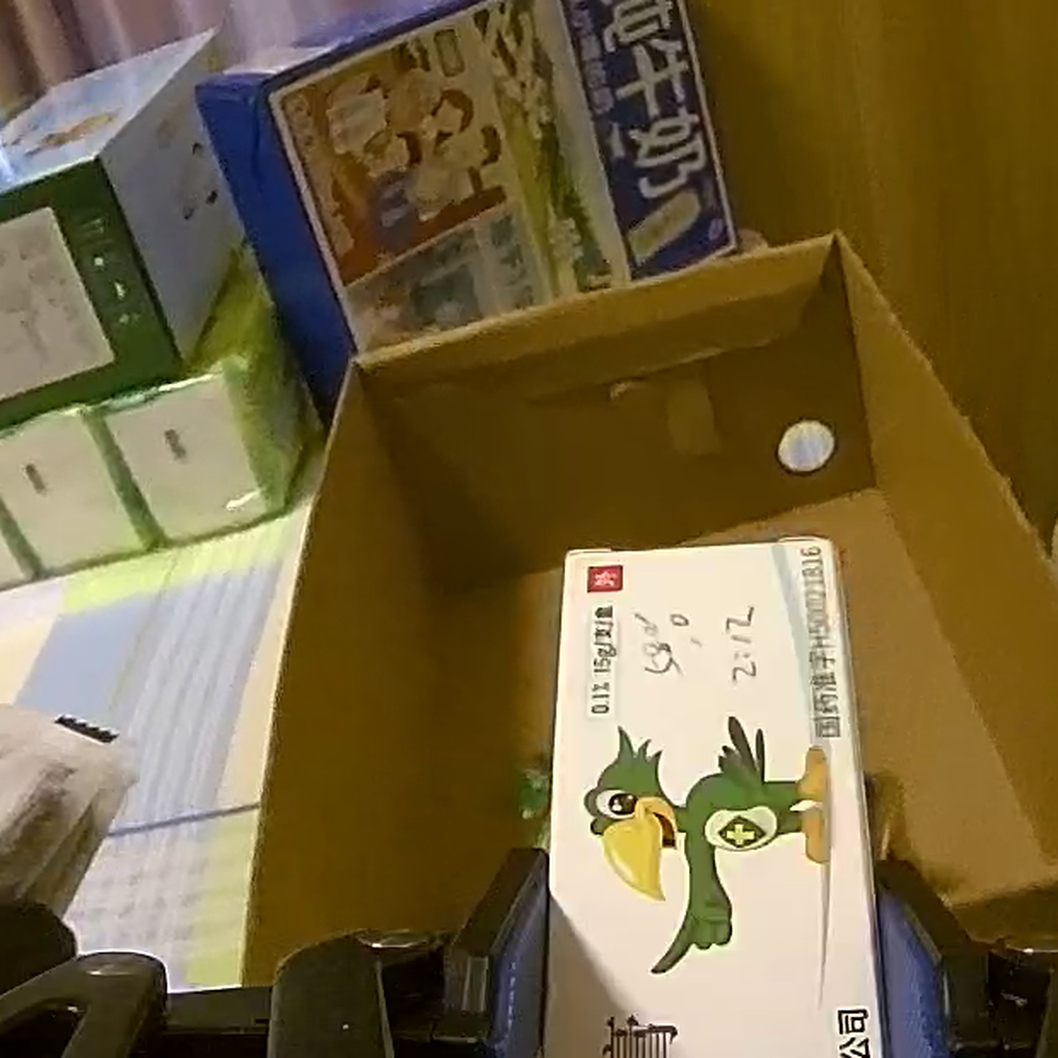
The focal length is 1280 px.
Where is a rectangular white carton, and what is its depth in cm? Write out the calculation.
Location: (709, 1005)
Edges: (550, 888), (871, 888)
Size in the image = 871 - 550 = 321 px
Physical size ≈ 3.5 cm
Depth = focal length * physical size / size in the image = 1280 * 3.5 / 321 = 14.0 cm
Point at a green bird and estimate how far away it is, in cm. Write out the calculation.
Location: (736, 804)
Edges: (611, 864), (824, 771)
Size in the image = sqrt((824 - 611)^2 + (864 - 771)^2) = 232 px
Physical size ≈ 2.6 cm
Depth = focal length * physical size / size in the image = 1280 * 2.6 / 232 = 14.3 cm
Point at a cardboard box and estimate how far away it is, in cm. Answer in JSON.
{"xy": [613, 420], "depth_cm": 55.0}
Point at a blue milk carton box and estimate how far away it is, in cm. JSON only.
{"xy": [500, 142], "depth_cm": 67.3}
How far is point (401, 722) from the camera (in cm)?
46.3
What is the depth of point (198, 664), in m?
0.599
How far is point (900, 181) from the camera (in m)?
0.870
